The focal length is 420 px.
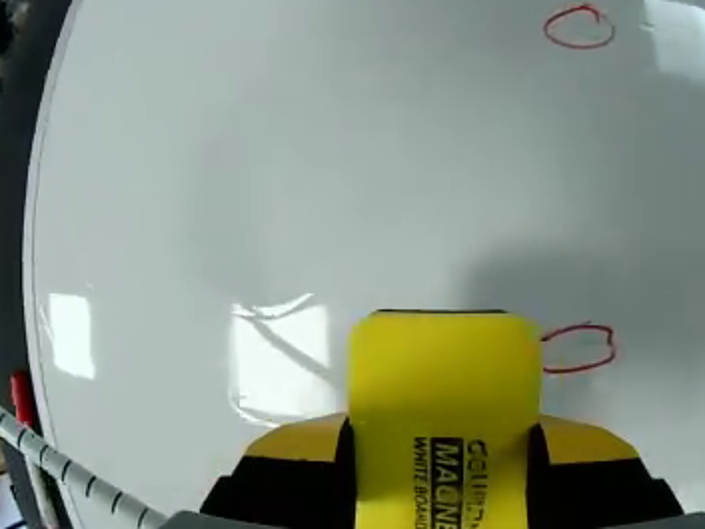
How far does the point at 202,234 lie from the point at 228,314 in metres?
0.043

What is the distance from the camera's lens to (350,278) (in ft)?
0.625

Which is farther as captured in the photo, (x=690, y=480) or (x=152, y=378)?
(x=152, y=378)

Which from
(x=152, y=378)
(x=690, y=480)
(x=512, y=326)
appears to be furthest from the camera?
(x=152, y=378)

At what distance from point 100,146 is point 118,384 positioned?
148 millimetres

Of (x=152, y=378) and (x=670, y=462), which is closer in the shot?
(x=670, y=462)

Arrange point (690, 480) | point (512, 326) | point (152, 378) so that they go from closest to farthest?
point (512, 326), point (690, 480), point (152, 378)

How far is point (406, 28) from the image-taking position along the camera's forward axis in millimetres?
187

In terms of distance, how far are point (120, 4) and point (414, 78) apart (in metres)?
0.247

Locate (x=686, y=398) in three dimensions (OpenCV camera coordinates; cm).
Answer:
(15.6, 7.0, 14.9)

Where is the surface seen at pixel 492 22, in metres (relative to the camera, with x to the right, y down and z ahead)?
(0.065, -0.121, 0.177)

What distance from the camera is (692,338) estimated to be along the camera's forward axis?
0.150m

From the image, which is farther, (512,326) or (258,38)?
(258,38)

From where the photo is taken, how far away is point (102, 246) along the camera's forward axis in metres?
0.230

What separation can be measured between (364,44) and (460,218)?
101 mm

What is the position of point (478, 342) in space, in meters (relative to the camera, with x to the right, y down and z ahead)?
(0.029, 0.018, 0.094)

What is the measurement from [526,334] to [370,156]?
0.123 m

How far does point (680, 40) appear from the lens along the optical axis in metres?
0.150

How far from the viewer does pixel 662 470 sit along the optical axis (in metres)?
0.151

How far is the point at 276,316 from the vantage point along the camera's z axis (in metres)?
0.199

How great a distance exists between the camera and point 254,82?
0.679 ft

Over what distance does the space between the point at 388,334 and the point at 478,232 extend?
96 mm

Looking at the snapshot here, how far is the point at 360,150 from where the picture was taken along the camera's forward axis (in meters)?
0.191
